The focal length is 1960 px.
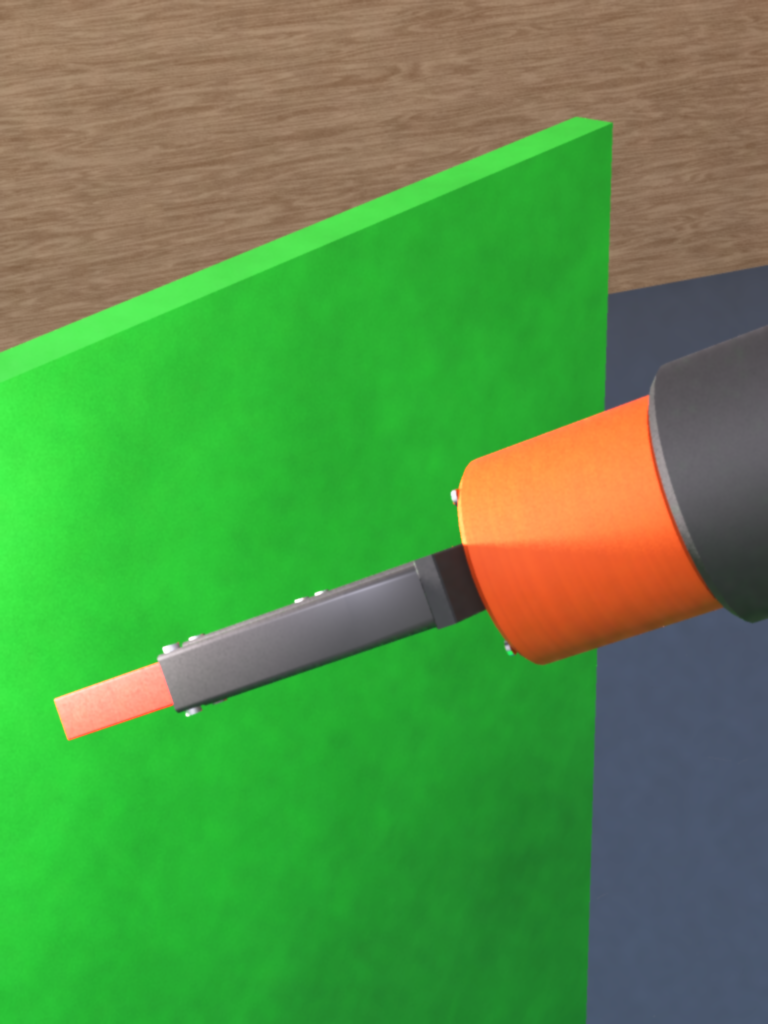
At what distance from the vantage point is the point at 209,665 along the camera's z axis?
1.703 feet

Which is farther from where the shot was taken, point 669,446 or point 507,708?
point 507,708

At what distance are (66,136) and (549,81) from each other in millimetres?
964

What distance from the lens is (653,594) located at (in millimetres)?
504

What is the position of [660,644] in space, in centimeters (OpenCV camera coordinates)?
(38.8, 18.6, 275.0)

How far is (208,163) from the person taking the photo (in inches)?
140.51

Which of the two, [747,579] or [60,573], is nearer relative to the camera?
[747,579]

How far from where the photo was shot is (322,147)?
3.651 m

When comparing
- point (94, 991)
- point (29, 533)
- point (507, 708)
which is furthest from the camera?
point (507, 708)

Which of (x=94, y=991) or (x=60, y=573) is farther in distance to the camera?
(x=94, y=991)

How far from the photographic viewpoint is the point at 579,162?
89.3 cm

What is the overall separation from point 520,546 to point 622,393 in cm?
309.8

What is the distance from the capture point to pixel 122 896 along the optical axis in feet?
2.481

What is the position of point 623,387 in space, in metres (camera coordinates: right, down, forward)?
(0.440, -0.228, 3.598)

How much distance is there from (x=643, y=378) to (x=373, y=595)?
3183 millimetres

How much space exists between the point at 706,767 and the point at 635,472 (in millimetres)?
2030

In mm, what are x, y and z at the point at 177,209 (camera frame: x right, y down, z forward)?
(-377, -552, 3579)

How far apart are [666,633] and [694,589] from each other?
7.558ft

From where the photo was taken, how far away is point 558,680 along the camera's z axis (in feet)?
3.297

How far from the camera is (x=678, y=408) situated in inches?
19.32

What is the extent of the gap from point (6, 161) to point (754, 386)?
3077 mm

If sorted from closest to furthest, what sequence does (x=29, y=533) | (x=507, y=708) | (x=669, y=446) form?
(x=669, y=446) < (x=29, y=533) < (x=507, y=708)

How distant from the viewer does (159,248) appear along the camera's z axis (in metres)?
3.594
